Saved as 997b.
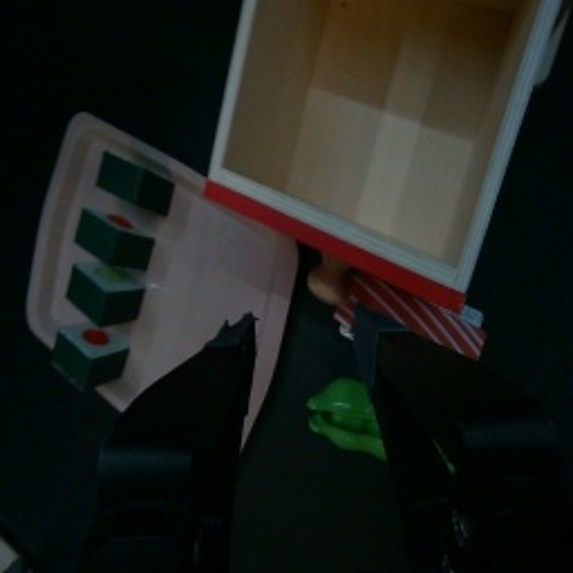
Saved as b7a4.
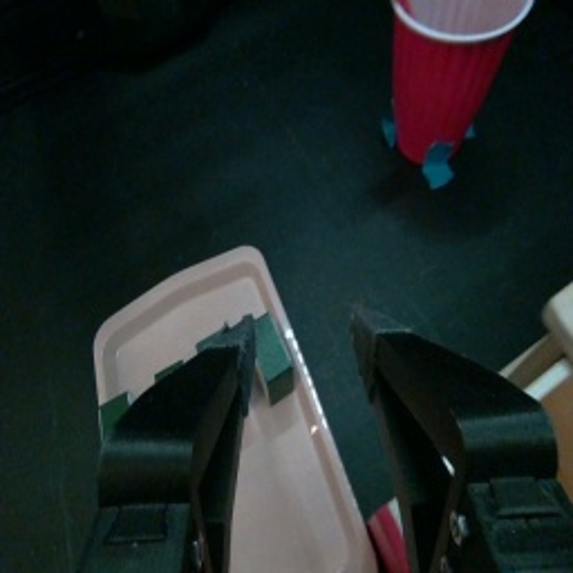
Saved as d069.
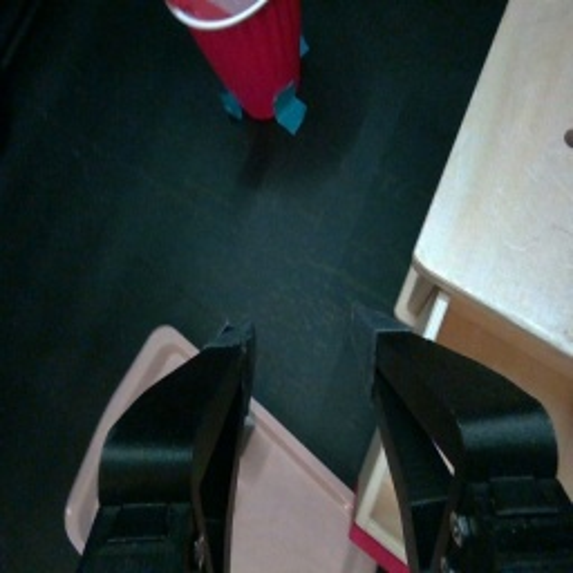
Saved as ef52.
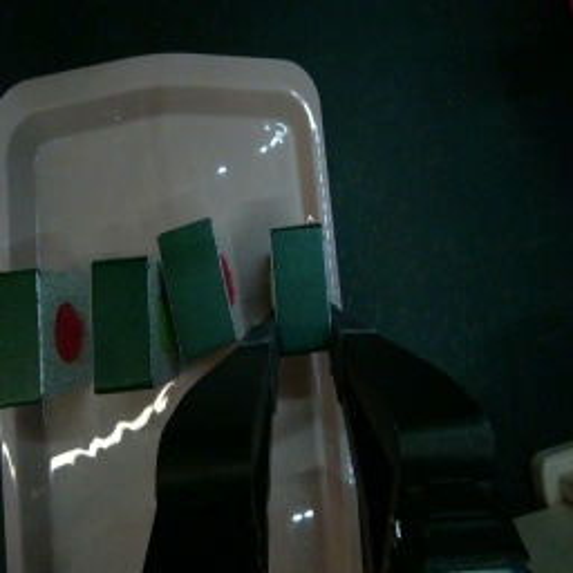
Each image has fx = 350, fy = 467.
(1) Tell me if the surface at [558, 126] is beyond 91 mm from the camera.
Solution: Yep.
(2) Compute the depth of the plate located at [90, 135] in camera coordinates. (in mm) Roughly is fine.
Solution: Roughly 167 mm.
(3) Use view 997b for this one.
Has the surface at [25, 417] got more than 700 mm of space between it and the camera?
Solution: Nope.
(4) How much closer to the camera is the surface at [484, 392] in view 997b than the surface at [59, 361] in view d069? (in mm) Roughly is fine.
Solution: 244 mm.
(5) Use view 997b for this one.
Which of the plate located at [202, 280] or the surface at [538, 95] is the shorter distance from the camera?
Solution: The surface at [538, 95].
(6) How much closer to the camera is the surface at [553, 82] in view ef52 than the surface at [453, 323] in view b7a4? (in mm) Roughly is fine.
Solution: 77 mm.
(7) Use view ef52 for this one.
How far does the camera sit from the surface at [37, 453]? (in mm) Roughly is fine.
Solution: Roughly 152 mm.
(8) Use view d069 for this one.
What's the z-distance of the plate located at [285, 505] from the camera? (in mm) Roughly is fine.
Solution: Roughly 258 mm.
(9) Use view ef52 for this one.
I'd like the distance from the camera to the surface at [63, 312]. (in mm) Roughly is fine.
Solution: Roughly 141 mm.
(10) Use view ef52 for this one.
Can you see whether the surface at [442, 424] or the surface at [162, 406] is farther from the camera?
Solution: The surface at [162, 406].
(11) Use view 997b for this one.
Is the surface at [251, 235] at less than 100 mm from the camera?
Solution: Nope.
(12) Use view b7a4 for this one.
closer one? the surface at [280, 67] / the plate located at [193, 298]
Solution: The plate located at [193, 298].
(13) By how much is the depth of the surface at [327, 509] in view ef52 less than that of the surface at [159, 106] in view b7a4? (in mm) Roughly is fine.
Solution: 267 mm.
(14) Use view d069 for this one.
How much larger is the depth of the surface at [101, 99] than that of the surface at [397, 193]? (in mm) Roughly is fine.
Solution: Roughly 91 mm.
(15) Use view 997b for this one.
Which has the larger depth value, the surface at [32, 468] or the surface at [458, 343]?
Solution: The surface at [32, 468].
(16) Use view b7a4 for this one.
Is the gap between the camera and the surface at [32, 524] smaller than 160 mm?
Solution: Nope.
